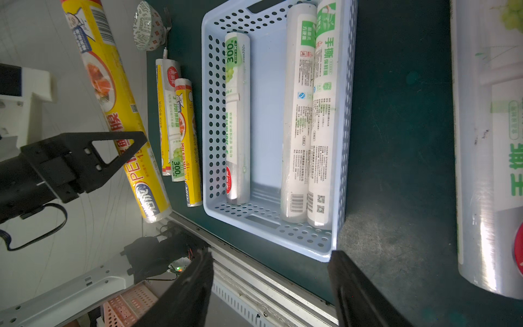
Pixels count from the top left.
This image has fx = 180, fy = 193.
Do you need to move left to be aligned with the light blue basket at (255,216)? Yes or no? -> yes
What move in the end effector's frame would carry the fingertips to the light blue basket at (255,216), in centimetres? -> 2.6 cm left, 14.2 cm down, 18.9 cm forward
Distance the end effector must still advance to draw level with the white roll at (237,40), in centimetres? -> ~32.7 cm
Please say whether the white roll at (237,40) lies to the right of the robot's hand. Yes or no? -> no
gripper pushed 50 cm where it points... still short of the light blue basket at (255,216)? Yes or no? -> no
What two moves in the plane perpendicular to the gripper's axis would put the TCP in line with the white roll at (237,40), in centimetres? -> 6.1 cm left, 12.0 cm up
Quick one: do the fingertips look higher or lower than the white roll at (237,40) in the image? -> lower
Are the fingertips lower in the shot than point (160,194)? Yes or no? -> yes
